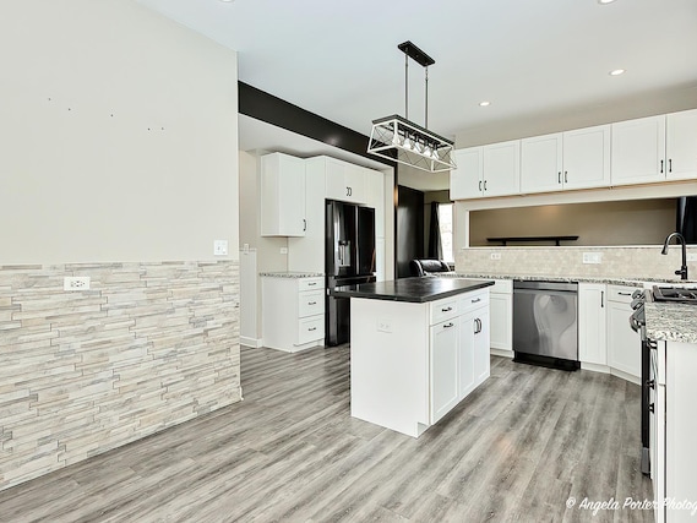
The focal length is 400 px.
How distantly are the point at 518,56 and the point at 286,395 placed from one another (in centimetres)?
336

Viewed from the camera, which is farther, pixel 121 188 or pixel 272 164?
pixel 272 164

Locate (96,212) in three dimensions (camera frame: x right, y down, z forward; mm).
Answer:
(-1502, -292, 2413)

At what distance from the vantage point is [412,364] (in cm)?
258

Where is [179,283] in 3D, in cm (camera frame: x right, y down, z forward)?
(-117, 15, 281)

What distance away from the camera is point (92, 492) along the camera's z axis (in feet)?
6.63

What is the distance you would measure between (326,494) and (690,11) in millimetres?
3745

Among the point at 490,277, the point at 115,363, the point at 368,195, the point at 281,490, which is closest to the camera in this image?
the point at 281,490

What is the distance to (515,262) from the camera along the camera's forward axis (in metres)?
4.81

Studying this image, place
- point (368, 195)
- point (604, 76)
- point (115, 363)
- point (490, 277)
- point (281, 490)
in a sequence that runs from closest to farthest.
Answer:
1. point (281, 490)
2. point (115, 363)
3. point (604, 76)
4. point (490, 277)
5. point (368, 195)

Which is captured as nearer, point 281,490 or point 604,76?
point 281,490

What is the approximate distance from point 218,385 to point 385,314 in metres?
1.41

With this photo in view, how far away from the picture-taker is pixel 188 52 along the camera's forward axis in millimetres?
2862

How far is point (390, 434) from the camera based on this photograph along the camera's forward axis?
2.61 meters

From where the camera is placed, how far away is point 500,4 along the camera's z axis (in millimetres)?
2585

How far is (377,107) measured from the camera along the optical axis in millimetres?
4434

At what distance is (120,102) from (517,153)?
3.91m

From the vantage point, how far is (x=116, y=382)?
2481 millimetres

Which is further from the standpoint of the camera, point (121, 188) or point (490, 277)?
point (490, 277)

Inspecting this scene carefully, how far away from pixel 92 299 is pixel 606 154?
15.1ft

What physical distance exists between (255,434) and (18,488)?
121 cm

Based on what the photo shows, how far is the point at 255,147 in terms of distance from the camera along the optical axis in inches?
193

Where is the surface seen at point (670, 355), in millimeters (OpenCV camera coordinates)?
(1087, 318, 1345)
